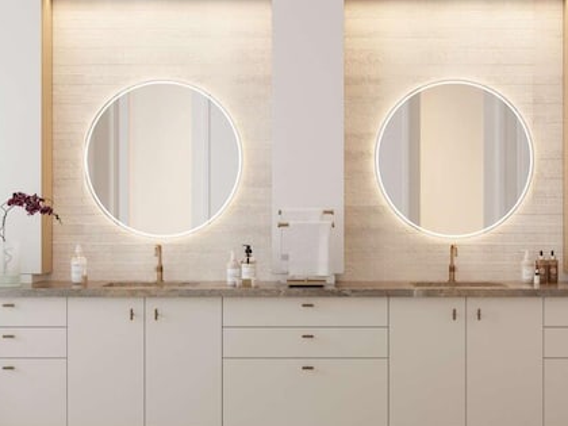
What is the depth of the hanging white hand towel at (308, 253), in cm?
429.3
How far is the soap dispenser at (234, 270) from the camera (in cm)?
439.1
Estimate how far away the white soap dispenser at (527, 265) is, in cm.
454.7
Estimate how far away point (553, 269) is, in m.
4.473
